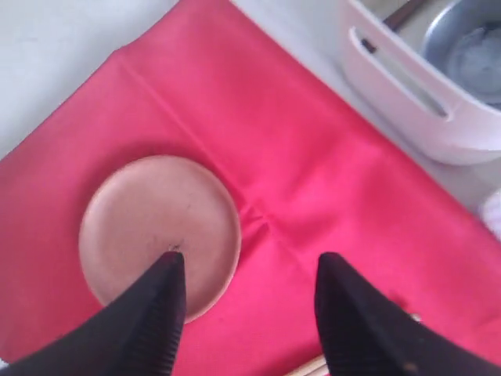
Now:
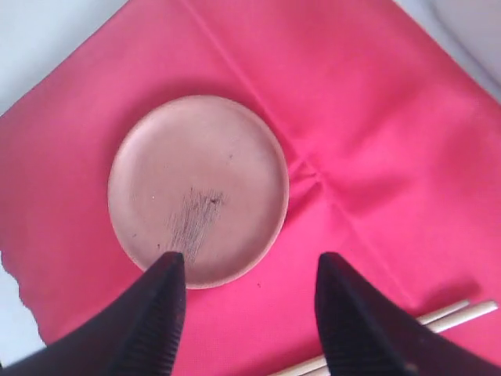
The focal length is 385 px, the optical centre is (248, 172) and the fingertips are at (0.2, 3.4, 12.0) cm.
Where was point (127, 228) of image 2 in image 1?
[98, 276]
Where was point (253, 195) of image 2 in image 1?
[210, 239]
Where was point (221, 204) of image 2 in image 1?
[182, 248]
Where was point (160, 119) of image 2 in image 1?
[123, 178]
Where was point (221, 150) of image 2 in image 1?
[179, 201]
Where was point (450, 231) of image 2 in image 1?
[376, 258]
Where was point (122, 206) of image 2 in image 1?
[93, 257]
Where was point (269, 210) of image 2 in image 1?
[224, 251]
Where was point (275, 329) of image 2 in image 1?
[239, 357]
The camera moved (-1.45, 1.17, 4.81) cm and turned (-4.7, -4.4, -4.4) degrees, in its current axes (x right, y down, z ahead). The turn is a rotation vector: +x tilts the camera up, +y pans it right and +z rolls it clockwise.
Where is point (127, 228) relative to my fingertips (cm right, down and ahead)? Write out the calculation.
Same point in image 1: (98, 276)
Lens distortion: small
Without the rotation = (98, 276) rotated by (4.7, 4.4, 4.4) degrees = (127, 230)
Disparity in y = 230 - 228 = 2 px, too small to triangulate
Estimated depth ≈ 31.3 cm
Right of the camera = (x - centre x) · depth / focal length = (127 - 248) · 31.3 / 385 = -9.8 cm
Down from the camera = (y - centre y) · depth / focal length = (228 - 172) · 31.3 / 385 = 4.6 cm
Offset = (right, down, depth) - fingertips = (-9.8, 4.6, 31.3) - (0.2, 3.4, 12.0) = (-10.0, 1.2, 19.3) cm
Is that point where the fingertips would close? no
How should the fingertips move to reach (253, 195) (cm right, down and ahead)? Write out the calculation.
Same point in image 1: (210, 239)
Lens distortion: small
Without the rotation = (210, 239) rotated by (4.7, 4.4, 4.4) degrees = (236, 205)
Disparity in x = 236 - 253 = -17 px
Pixels from centre = 236 - 248 = -12 px
Depth = (focal length · move right - pixels from centre · move ahead) / disparity = (385 · (-1.45) - (-12) · 4.81) / (-17) = (-558.25 - (-57.72)) / (-17) = -500.53 / (-17) = 29.4 cm
Right of the camera = (x - centre x) · depth / focal length = (253 - 248) · 29.4 / 385 = 0.4 cm
Down from the camera = (y - centre y) · depth / focal length = (195 - 172) · 29.4 / 385 = 1.8 cm
Offset = (right, down, depth) - fingertips = (0.4, 1.8, 29.4) - (0.2, 3.4, 12.0) = (0.2, -1.6, 17.4) cm
Is that point where the fingertips would close? no
